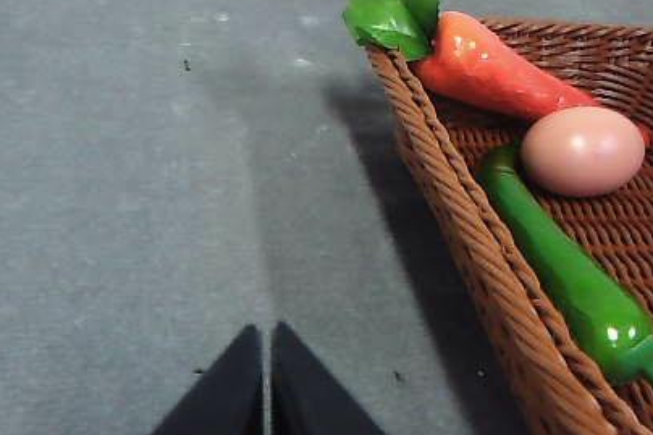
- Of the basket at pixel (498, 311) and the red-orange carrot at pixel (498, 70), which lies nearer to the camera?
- The basket.
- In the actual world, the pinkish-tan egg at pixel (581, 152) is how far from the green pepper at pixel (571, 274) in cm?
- 9.6 cm.
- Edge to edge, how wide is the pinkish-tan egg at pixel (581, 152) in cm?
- 5.7 cm.
